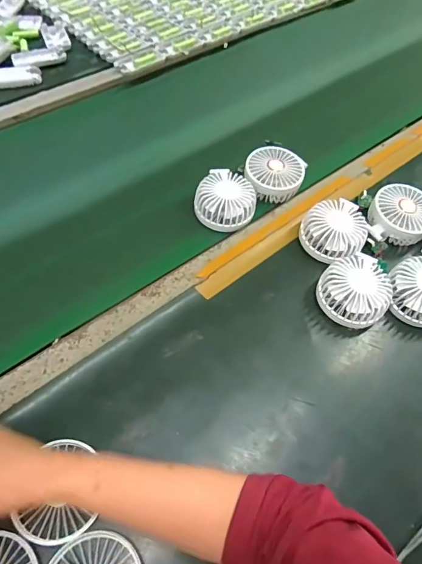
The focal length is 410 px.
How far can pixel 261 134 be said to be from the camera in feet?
2.31

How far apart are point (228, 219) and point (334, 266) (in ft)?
0.52

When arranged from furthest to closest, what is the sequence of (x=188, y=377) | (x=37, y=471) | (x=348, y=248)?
(x=348, y=248), (x=188, y=377), (x=37, y=471)

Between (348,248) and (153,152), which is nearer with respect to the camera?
(348,248)

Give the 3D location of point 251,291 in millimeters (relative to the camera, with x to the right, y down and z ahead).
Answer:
(53, 12, 534)

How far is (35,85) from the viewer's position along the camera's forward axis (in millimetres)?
730

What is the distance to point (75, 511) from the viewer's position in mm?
395

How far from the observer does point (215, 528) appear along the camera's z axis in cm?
32.8

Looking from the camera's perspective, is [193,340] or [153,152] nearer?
[193,340]

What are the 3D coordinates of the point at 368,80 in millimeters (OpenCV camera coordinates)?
(307, -392, 795)

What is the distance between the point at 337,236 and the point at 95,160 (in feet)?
1.27

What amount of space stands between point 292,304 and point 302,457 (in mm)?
182

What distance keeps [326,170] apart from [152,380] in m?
0.43

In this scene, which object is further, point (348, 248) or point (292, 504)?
point (348, 248)

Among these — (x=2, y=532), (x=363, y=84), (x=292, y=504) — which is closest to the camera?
(x=292, y=504)

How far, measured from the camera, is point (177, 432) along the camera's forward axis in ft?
1.47

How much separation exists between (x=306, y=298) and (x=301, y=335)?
0.173ft

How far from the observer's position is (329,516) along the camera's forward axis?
1.065ft

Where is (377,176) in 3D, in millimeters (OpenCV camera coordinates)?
(267, -169, 657)

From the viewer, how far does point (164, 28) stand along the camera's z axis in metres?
0.84

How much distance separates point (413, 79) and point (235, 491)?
2.784ft

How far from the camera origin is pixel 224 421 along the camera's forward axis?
461 mm

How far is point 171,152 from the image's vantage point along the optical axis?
68.1 cm
